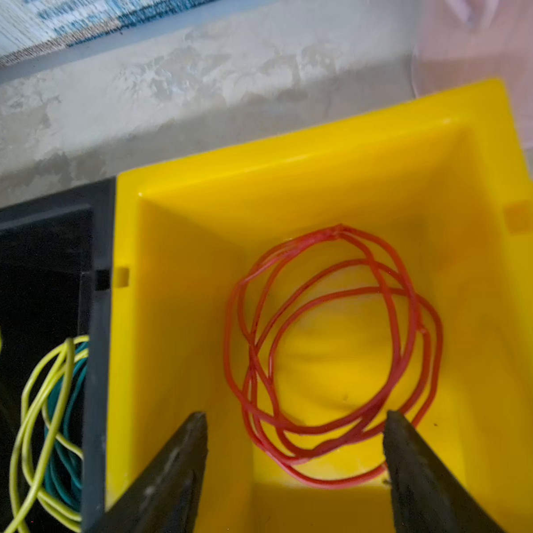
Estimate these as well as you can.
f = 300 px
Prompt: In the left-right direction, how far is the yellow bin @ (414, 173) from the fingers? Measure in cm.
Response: 4.3 centimetres to the right

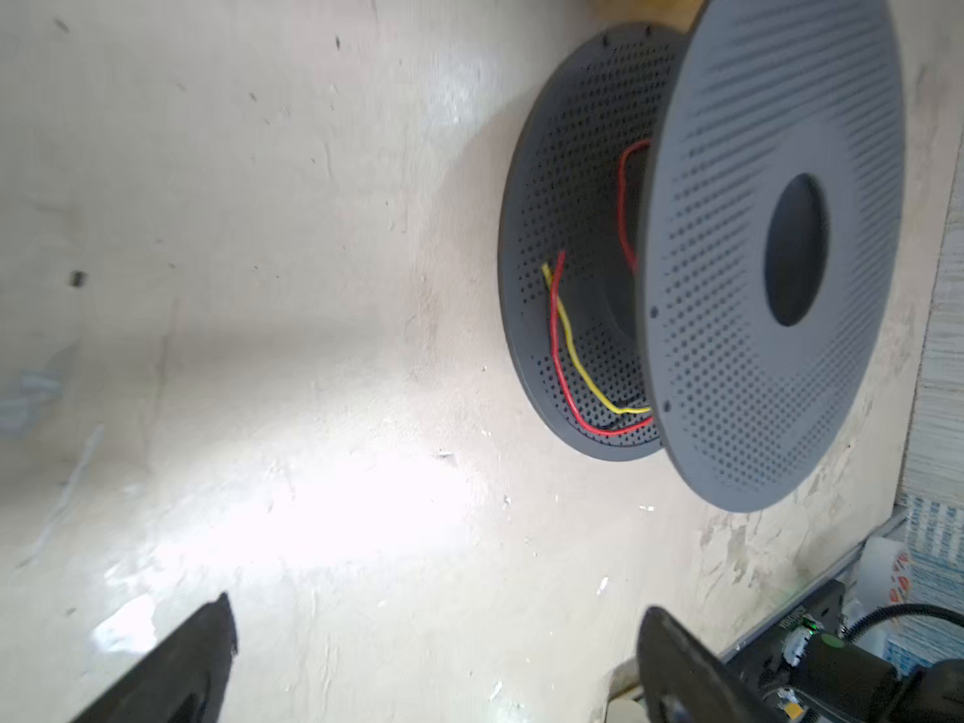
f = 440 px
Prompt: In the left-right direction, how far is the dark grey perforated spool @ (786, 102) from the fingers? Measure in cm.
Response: 12.3 centimetres to the right

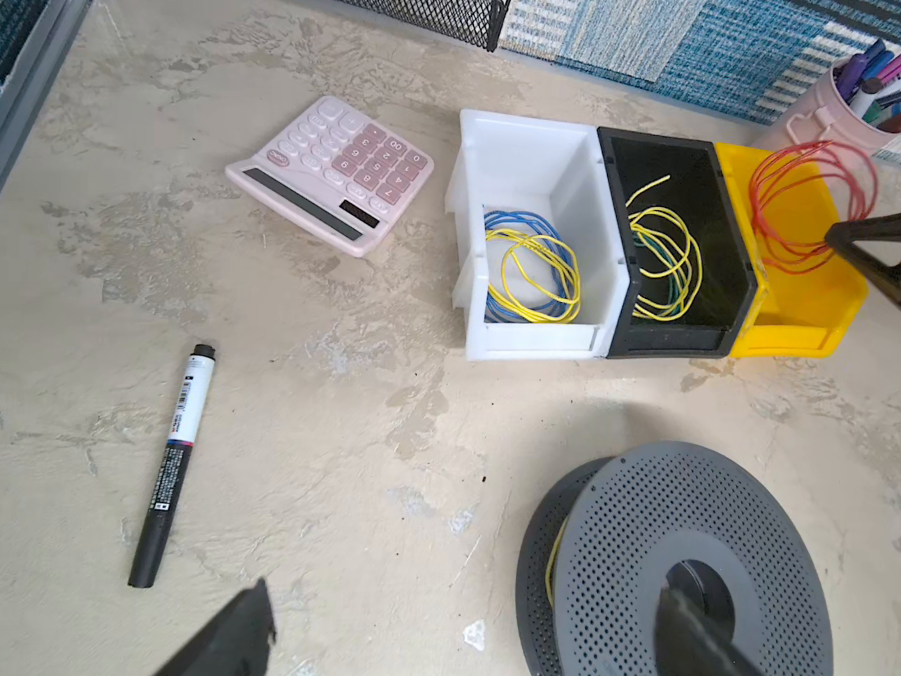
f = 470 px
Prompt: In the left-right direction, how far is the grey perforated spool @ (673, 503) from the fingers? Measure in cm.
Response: 14.5 centimetres to the right

